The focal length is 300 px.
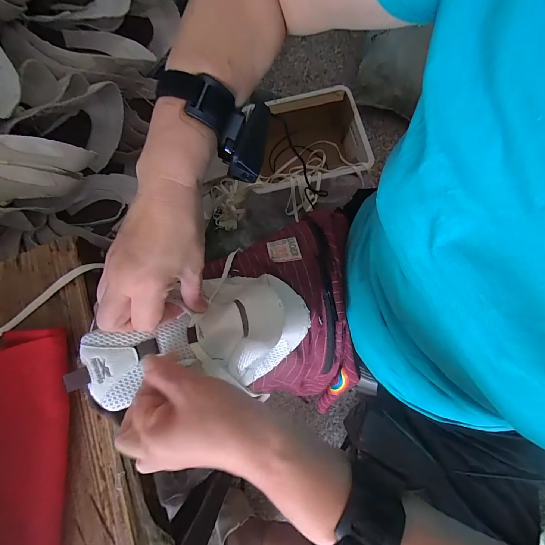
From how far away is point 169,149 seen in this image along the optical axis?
0.757 feet

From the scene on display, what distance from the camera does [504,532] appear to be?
0.355 meters

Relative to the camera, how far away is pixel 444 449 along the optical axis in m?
0.388

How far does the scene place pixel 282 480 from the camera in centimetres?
18.9

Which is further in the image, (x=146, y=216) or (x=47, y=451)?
(x=47, y=451)

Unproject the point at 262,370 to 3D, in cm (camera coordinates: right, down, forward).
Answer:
(-1.2, 11.5, 35.3)

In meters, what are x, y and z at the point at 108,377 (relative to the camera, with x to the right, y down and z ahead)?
(-0.146, 0.094, 0.267)

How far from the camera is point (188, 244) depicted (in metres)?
0.242

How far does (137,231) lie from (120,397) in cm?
15.2

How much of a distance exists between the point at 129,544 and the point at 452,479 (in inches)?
14.69

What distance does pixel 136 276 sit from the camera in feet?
0.750

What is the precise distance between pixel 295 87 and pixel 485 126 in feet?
3.054

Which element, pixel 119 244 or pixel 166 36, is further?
pixel 166 36

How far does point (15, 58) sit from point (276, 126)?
20.00 inches

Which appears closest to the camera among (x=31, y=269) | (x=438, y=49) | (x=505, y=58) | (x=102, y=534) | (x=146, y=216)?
(x=505, y=58)

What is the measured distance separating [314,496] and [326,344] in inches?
7.07

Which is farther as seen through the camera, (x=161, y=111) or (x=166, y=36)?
(x=166, y=36)

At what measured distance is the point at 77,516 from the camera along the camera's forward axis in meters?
0.294

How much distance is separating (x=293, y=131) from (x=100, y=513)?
810 mm

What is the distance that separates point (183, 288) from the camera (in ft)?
0.917

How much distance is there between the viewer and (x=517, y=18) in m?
0.148

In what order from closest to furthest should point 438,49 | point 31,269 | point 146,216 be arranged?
point 438,49, point 146,216, point 31,269

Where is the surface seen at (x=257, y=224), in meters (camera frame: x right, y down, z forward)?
(-0.039, -0.121, 0.748)
